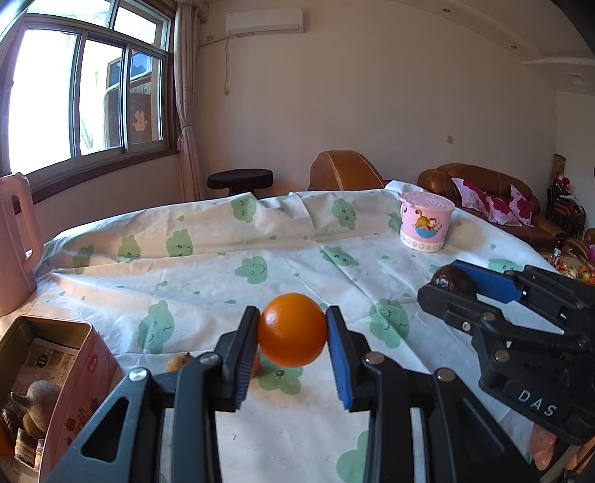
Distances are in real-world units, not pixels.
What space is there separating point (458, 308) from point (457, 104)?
309.8cm

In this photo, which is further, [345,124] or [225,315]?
[345,124]

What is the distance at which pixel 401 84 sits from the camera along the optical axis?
199.5 cm

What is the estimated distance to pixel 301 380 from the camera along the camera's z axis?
0.550 ft

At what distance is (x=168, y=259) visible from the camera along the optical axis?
325 millimetres

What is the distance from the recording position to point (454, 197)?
1957 millimetres

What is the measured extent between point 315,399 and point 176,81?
2.467 m

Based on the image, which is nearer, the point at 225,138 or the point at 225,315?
the point at 225,315

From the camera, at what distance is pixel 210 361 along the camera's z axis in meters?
0.072

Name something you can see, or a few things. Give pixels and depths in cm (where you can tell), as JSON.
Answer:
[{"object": "small brownish fruit", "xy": [180, 363]}, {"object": "open pink tin box", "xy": [43, 380]}, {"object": "green-patterned tablecloth", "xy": [220, 258], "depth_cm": 33.9}, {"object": "sofa", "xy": [492, 195], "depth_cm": 197.8}]

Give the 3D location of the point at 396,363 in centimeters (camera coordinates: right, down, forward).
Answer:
(3.5, 4.2, 7.2)

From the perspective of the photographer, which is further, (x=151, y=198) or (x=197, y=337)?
(x=151, y=198)

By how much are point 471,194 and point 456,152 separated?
2.710 feet

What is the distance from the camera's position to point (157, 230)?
1.134 feet

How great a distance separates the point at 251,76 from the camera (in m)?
2.024

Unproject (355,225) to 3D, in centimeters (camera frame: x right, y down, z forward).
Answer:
(10.4, -2.9, 42.4)

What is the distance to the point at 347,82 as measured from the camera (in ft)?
6.688

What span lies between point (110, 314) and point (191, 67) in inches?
97.00
